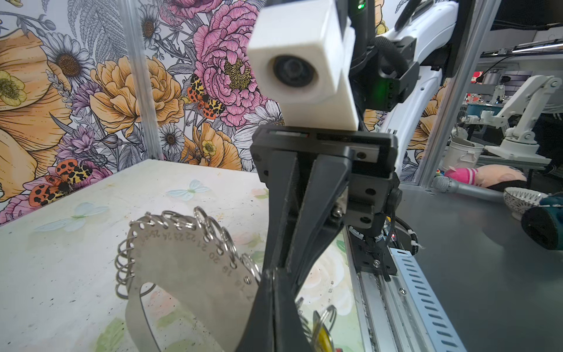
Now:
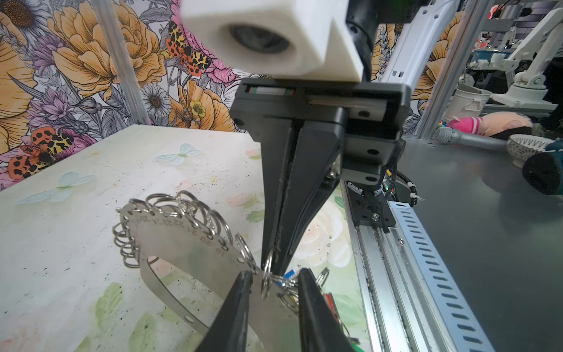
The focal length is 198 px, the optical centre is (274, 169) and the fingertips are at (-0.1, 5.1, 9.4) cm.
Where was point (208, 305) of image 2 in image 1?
[208, 348]
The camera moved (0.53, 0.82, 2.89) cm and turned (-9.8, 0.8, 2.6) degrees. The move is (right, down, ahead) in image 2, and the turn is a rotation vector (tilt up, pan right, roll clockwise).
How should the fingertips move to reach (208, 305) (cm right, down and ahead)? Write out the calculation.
Same point in image 1: (208, 348)
Lens distortion: small, but non-square pixels can throw off triangulation
Estimated depth ≈ 24.3 cm
Right of the camera ≈ -8.1 cm
Down from the camera ≈ 15.7 cm
Offset = (right, down, depth) - fingertips = (-8.1, 15.7, 24.3) - (-0.1, 5.1, 9.4) = (-8.0, 10.6, 14.9) cm
Between the fingers? no
